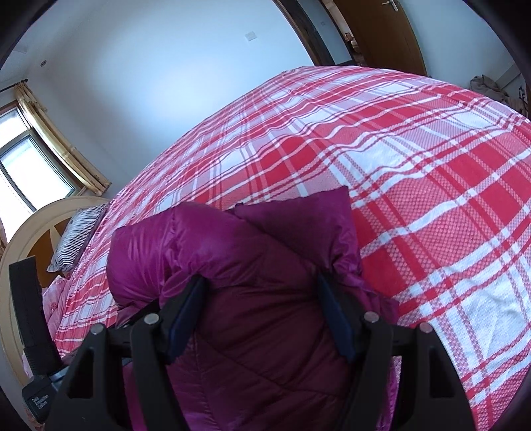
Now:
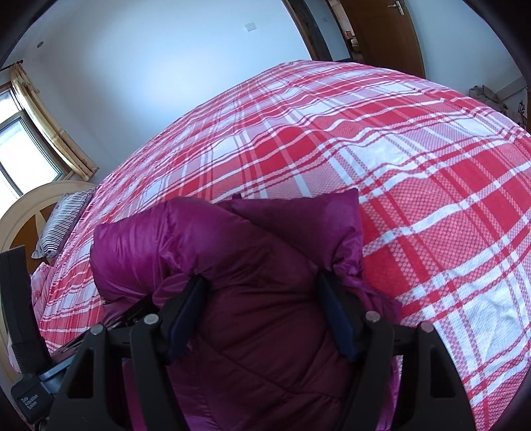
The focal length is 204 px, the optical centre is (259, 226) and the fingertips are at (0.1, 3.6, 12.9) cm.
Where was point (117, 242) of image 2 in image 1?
[126, 245]
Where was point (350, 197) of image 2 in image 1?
[341, 193]
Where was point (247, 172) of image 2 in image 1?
[253, 183]
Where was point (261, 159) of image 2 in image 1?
[266, 171]
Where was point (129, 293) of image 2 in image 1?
[138, 298]
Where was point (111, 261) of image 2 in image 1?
[122, 265]
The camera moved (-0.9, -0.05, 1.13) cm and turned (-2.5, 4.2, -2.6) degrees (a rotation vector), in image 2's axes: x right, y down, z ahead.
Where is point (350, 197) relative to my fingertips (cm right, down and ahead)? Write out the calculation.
In image 1: (341, 193)
Lens distortion: too large to triangulate
Estimated depth ≈ 11.2 cm
Right of the camera ≈ 5.5 cm
Down from the camera ≈ -1.7 cm
From the fingertips = (right, down, depth) − fingertips = (5.5, -1.7, 11.2) − (0.1, 3.6, 12.9) = (5.4, -5.3, -1.7) cm
Between the fingers? no
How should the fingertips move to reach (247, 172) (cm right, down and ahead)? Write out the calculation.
In image 1: (253, 183)
Lens distortion: small
With the camera's turn undone = (253, 183) rotated by (2.5, -4.2, 2.6) degrees = (240, 173)
Disparity in x = 240 − 247 = -7 px, too small to triangulate
Estimated depth ≈ 24.5 cm
Right of the camera = (x − centre x) × depth ÷ focal length = (247 − 259) × 24.5 ÷ 204 = -1.4 cm
Down from the camera = (y − centre y) × depth ÷ focal length = (172 − 226) × 24.5 ÷ 204 = -6.5 cm
From the fingertips = (right, down, depth) − fingertips = (-1.4, -6.5, 24.5) − (0.1, 3.6, 12.9) = (-1.5, -10.1, 11.6) cm
Between the fingers? no
